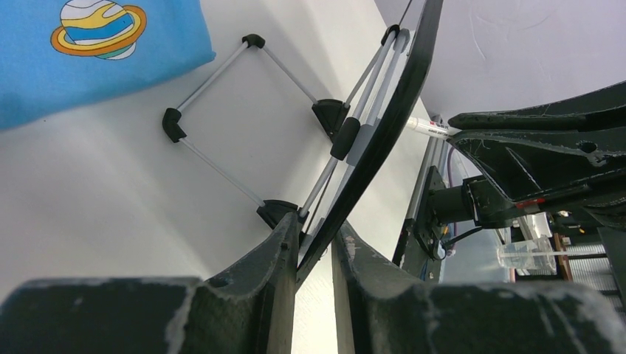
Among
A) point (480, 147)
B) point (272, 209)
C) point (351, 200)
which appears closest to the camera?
point (351, 200)

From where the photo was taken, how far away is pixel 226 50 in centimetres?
29.4

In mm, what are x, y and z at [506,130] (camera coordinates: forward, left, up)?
(215, -128, 32)

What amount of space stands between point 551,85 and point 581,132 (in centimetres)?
57.6

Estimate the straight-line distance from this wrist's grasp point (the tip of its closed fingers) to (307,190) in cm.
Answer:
18.7

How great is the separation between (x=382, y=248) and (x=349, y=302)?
377 mm

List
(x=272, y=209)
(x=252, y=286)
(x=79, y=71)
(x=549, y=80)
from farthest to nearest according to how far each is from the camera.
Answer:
(x=549, y=80)
(x=272, y=209)
(x=79, y=71)
(x=252, y=286)

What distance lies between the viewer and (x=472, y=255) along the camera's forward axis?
2.388ft

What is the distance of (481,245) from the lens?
80.0 centimetres

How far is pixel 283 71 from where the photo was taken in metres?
0.352

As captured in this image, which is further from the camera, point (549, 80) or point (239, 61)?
point (549, 80)

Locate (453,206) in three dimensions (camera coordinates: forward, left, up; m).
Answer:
(0.542, -0.231, -0.048)

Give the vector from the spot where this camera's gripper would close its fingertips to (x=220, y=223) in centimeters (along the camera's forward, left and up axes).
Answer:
(9.7, 7.3, -1.6)

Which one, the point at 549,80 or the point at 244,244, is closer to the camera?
the point at 244,244

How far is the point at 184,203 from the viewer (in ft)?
0.744

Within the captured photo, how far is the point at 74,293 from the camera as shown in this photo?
3.4 cm

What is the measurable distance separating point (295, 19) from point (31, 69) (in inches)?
11.81

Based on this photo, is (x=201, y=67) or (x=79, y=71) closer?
(x=79, y=71)

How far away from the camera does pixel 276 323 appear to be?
66 millimetres

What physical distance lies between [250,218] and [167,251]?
2.95 inches

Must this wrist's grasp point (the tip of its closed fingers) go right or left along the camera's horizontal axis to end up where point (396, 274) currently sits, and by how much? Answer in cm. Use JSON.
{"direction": "right", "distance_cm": 2.1}

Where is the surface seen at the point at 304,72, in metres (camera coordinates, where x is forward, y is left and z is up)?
(0.383, 0.016, 0.127)

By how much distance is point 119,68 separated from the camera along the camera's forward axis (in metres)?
0.194

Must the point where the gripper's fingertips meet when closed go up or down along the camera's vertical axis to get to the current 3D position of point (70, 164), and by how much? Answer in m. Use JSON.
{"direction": "up", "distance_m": 0.026}

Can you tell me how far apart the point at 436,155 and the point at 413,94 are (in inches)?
24.56

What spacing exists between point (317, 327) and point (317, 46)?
1.107ft

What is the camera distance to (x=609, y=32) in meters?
0.580
